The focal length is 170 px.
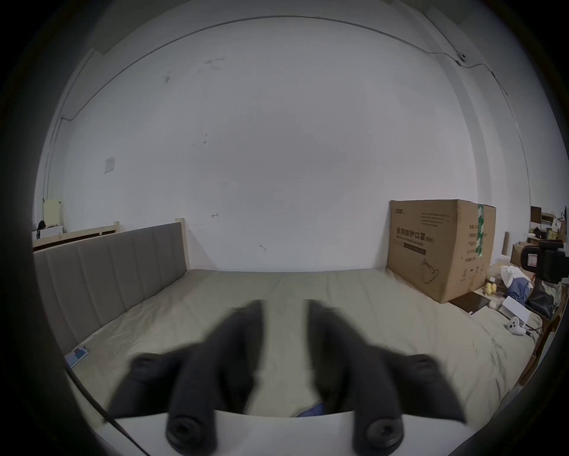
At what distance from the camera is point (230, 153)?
41.39 inches

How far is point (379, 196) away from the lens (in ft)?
3.536

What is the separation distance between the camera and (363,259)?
1133 millimetres

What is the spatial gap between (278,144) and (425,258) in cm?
114.4

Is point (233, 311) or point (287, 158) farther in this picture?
point (287, 158)

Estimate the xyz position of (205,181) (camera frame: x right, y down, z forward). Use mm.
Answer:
(-558, -330, 1075)

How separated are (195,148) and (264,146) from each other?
52.7cm

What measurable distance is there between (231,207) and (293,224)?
43.7cm

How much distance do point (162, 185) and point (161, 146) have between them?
349 millimetres

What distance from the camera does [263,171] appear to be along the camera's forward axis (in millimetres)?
1066

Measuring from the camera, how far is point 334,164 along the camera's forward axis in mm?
1056

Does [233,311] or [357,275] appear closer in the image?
[233,311]

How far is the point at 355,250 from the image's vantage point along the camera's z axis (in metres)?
1.125

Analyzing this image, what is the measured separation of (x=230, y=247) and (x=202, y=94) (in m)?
1.271

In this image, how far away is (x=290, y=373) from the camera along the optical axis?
1.118 feet

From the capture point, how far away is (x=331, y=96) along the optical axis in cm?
98.7

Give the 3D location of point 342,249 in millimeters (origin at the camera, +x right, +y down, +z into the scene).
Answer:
(404, 148, 1124)

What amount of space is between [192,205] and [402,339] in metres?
1.388

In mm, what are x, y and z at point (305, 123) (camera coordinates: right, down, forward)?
(141, -731, 1021)

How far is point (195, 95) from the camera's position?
979mm

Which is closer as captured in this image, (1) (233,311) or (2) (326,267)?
(1) (233,311)
